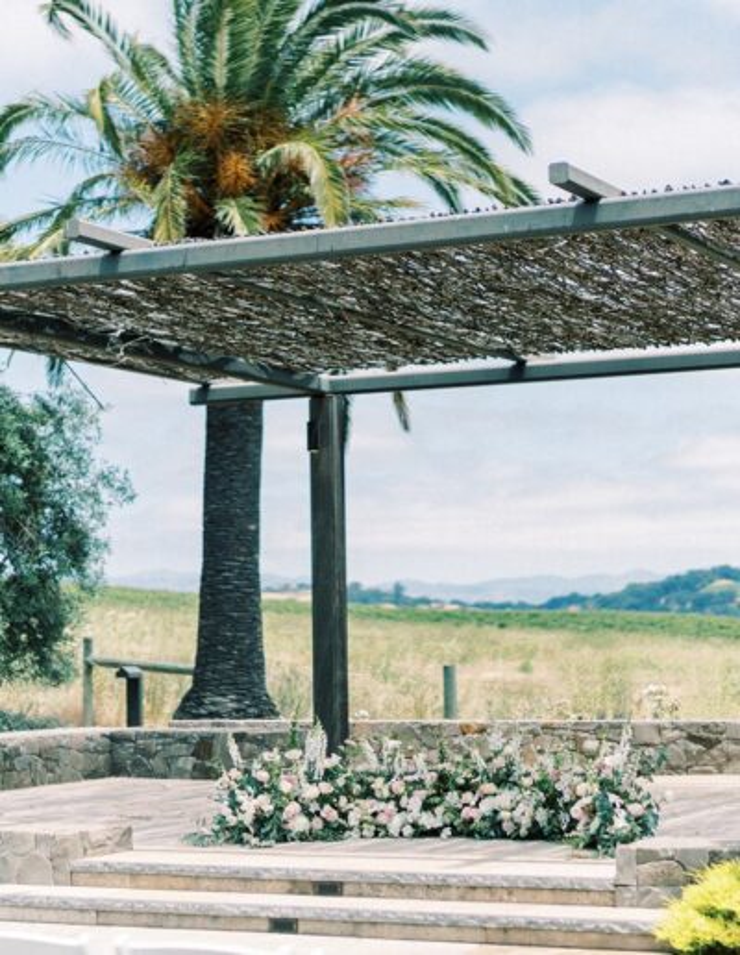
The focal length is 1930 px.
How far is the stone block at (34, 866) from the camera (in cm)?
1038.3
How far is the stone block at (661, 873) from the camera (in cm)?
889.1
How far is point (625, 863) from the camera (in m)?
8.930
